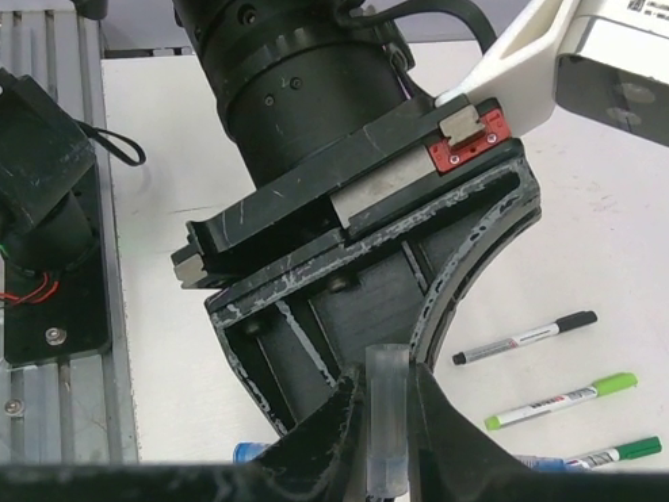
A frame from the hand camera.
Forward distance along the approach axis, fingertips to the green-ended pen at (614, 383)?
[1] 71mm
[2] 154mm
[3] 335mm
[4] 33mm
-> 2
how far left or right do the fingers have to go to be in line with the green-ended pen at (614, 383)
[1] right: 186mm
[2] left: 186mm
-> 1
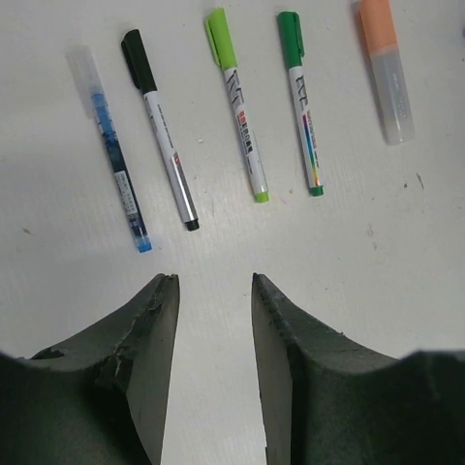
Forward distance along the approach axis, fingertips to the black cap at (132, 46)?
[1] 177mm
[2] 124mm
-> 1
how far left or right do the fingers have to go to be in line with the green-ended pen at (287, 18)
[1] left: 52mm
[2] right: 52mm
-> 2
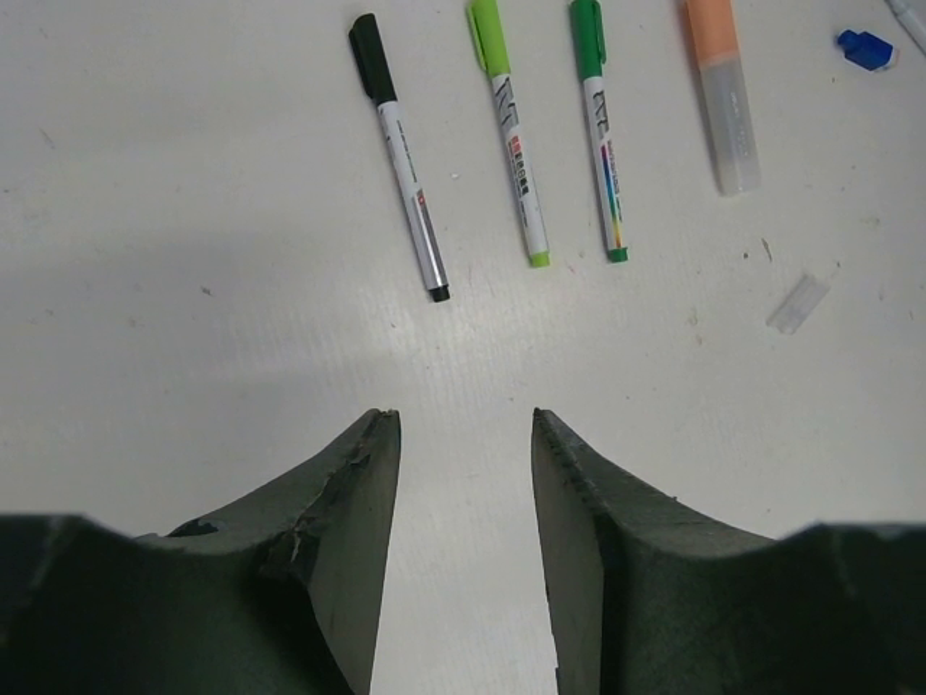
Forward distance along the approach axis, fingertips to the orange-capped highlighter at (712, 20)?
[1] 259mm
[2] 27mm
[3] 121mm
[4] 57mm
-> 1
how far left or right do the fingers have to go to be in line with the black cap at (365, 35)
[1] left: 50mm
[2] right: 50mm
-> 1
